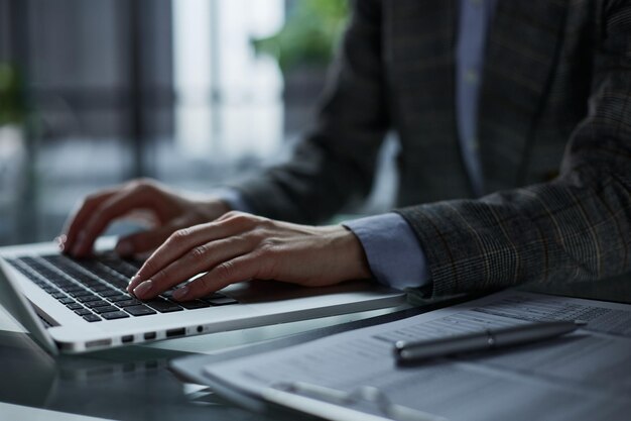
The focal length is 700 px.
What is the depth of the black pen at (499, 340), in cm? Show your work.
Edges: (392, 352), (586, 324)
Actual size across the view ≈ 13.2 cm
Size in pixels = √((586 − 392)² + (352 − 324)²) = 196 px
Depth = focal length × actual size ÷ size in pixels = 700 × 13.2 ÷ 196 = 47.1 cm
